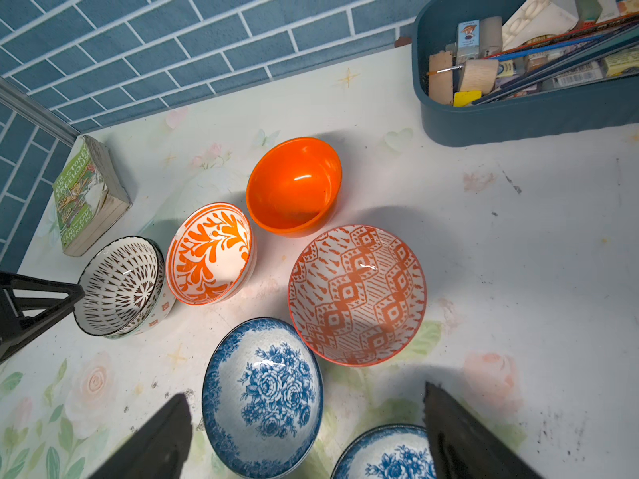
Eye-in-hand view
(1) Estimate depth: the spot at (102, 65). Report lengths in cm. Use a full sentence.
Solution: The picture puts the spot at (102, 65) at a depth of 48.9 centimeters.
(2) Estimate depth: the spot at (319, 301). Report lengths in cm. Use a full sentence.
Solution: The picture puts the spot at (319, 301) at a depth of 27.3 centimeters.
(3) Estimate depth: the spot at (570, 205). Report lengths in cm. Use a full sentence.
Solution: The picture puts the spot at (570, 205) at a depth of 26.6 centimeters.
